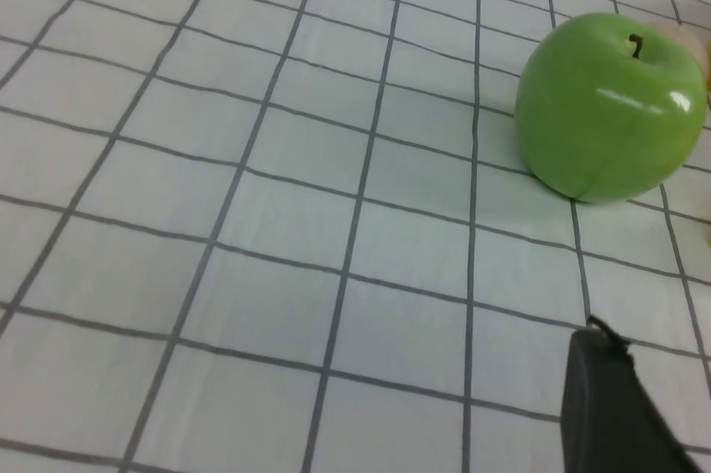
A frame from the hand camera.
(1) depth of the green apple at (610,101)
(Unit: millimetres) Return JSON.
Solution: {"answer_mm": 268}
(2) Check whether the green apple at (610,101) measures more than 42 mm from side to side. Return JSON.
Solution: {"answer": true}
